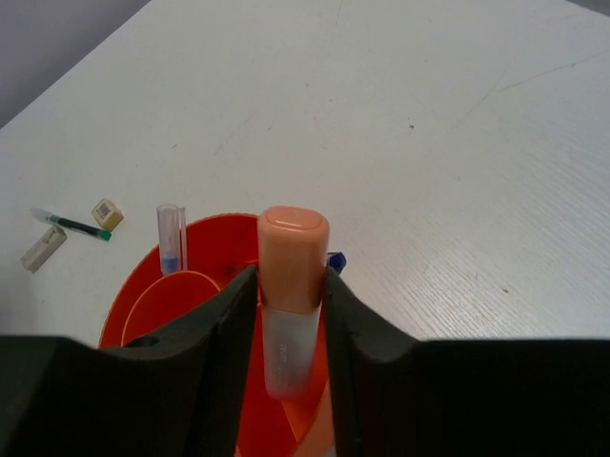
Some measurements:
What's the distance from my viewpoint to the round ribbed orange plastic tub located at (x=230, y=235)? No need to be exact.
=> 24cm
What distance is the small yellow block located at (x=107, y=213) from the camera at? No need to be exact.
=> 40cm
